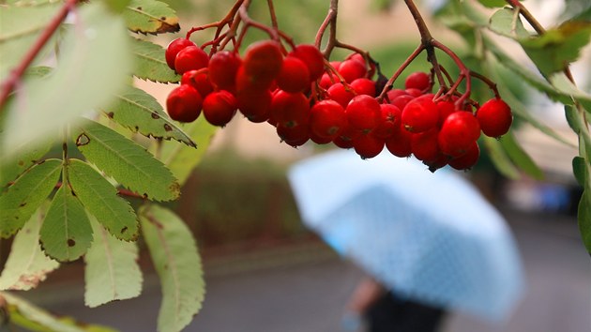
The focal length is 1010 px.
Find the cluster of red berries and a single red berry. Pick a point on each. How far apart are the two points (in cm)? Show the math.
Cluster of red berries: at (329, 103), depth ≈ 23.5 cm
Single red berry: at (458, 133), depth ≈ 24.1 cm
Gap in the image plane ≈ 3.2 cm
Depth gap = 24.1 - 23.5 = 0.6 cm
Straight-line distance = √(gap in the image plane² + depth gap²) = √(3.2² + 0.6²) = 3.3 cm
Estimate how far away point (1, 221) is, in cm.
24.0
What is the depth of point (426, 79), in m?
0.278
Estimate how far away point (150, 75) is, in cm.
25.0
